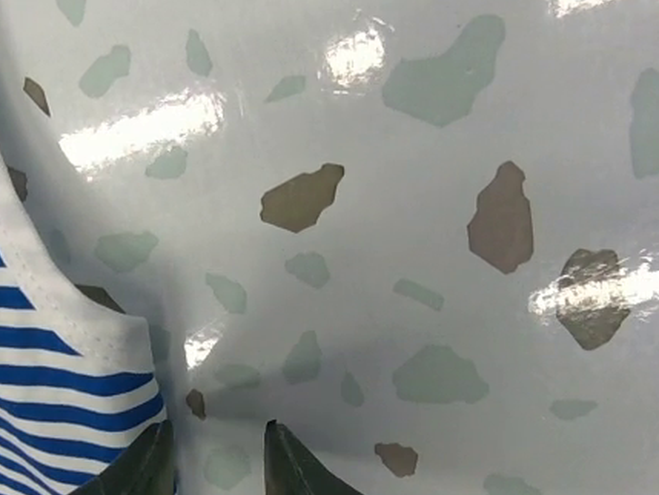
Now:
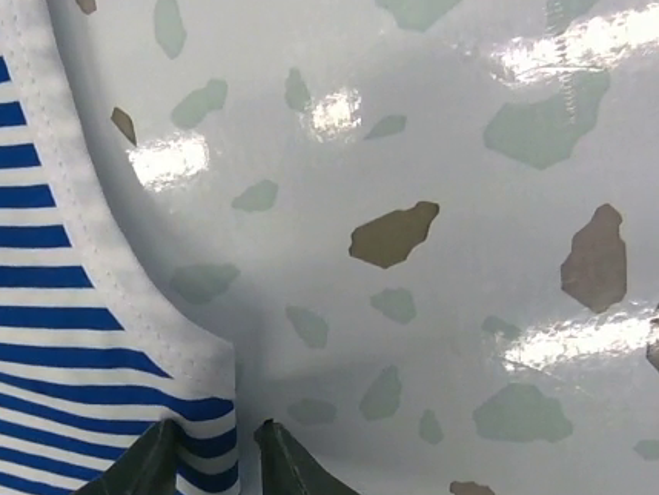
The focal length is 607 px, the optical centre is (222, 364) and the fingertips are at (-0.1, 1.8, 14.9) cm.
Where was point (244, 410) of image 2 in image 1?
[173, 378]
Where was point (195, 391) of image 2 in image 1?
[105, 367]
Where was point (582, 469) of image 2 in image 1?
[501, 430]
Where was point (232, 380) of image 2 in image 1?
[148, 353]
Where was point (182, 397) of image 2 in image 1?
[92, 374]
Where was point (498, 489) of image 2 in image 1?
[421, 450]
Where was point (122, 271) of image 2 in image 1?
[28, 251]
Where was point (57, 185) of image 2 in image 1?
out of view
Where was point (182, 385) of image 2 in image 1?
[91, 362]
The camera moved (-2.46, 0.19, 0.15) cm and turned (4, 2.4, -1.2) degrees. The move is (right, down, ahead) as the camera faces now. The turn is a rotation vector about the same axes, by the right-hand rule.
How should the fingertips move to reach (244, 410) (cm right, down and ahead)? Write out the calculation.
Same point in image 1: (173, 378)
Lens distortion: small
Without the rotation = (173, 378) rotated by (-4, -2.4, 1.2) degrees = (146, 419)
Parallax in x = 146 - 244 = -98 px
Pixels from centre = 146 - 222 = -76 px
Depth = (focal length × move right - pixels from centre × move ahead) / parallax = (607 × (-2.46) - (-76) × 0.15) / (-98) = (-1493.22 - (-11.4)) / (-98) = -1481.82 / (-98) = 15.1 cm
Right of the camera = (x - centre x) × depth / focal length = (244 - 222) × 15.1 / 607 = 0.5 cm
Down from the camera = (y - centre y) × depth / focal length = (410 - 364) × 15.1 / 607 = 1.1 cm
Offset = (right, down, depth) - fingertips = (0.5, 1.1, 15.1) - (-0.1, 1.8, 14.9) = (0.6, -0.7, 0.2) cm
Between the fingers? maybe
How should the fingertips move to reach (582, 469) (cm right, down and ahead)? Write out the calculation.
Same point in image 1: (501, 430)
Lens distortion: small
Without the rotation = (501, 430) rotated by (-4, -2.4, 1.2) degrees = (472, 477)
Parallax in x = 472 - 582 = -110 px
Pixels from centre = 472 - 222 = 250 px
Depth = (focal length × move right - pixels from centre × move ahead) / parallax = (607 × (-2.46) - 250 × 0.15) / (-110) = (-1493.22 - 37.5) / (-110) = -1530.72 / (-110) = 13.9 cm
Right of the camera ≈ 8.4 cm
Down from the camera ≈ 2.4 cm
Offset = (right, down, depth) - fingertips = (8.4, 2.4, 13.9) - (-0.1, 1.8, 14.9) = (8.5, 0.6, -1.0) cm
Between the fingers? no
